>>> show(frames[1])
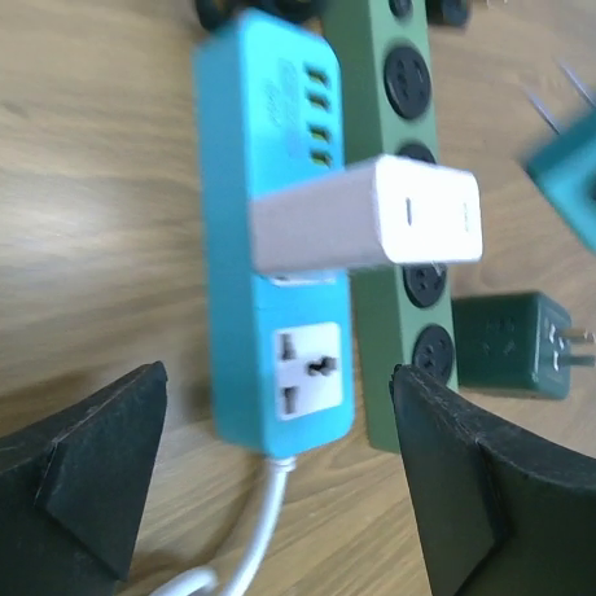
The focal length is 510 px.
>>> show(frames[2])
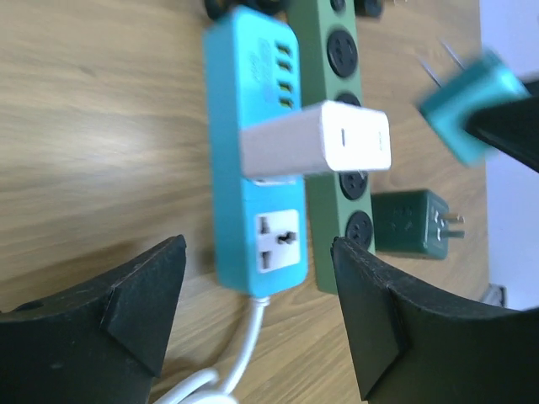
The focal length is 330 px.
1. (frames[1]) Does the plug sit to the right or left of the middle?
Right.
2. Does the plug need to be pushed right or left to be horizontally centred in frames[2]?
Left.
